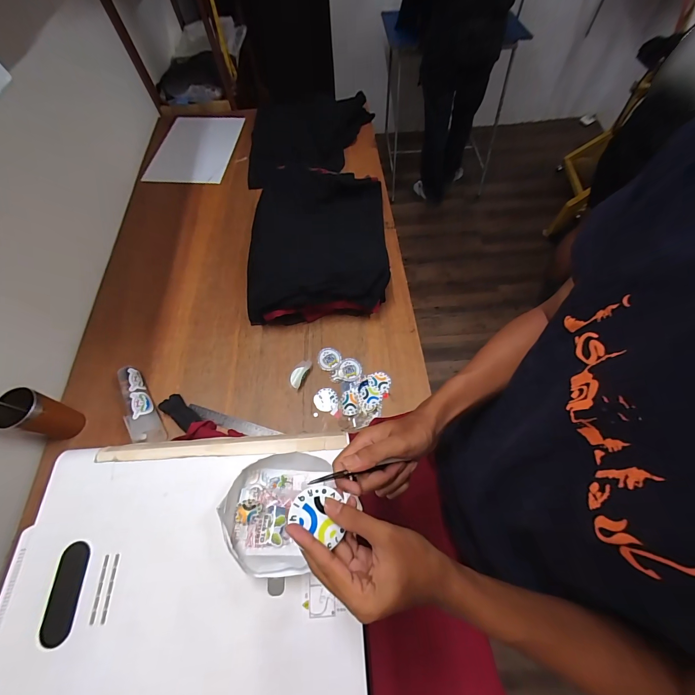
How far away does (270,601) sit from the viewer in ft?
1.504

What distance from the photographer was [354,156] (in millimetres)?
1247

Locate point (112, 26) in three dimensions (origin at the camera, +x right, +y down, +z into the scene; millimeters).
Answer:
(-848, -1157, 1151)

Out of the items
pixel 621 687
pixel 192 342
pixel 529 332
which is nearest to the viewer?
pixel 621 687

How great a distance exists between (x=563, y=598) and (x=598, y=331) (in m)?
0.267

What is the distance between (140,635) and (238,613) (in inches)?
5.26

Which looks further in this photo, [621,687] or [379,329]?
[379,329]

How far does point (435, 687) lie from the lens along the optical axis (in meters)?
0.515

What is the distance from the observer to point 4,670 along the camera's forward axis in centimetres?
42.4

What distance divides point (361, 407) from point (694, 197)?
24.20 inches

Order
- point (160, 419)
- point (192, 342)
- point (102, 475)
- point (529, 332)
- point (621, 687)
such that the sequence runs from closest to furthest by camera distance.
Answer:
point (621, 687)
point (529, 332)
point (102, 475)
point (160, 419)
point (192, 342)

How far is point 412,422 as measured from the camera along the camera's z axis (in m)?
0.377

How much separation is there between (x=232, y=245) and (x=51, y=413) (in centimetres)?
63.7

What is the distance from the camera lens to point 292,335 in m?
0.848

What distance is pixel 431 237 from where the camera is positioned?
219.5 cm

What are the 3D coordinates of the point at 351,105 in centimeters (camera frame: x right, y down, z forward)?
(1.5, -93.8, 124.2)

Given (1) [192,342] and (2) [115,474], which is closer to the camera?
(2) [115,474]

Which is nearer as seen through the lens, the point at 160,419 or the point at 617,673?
the point at 617,673

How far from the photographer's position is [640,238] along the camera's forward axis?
25.2 cm

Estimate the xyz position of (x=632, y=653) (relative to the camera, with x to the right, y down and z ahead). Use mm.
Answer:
(243, 261, 276)

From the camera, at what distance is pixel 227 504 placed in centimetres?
48.1

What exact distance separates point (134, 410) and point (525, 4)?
292.5cm

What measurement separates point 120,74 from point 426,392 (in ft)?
4.916
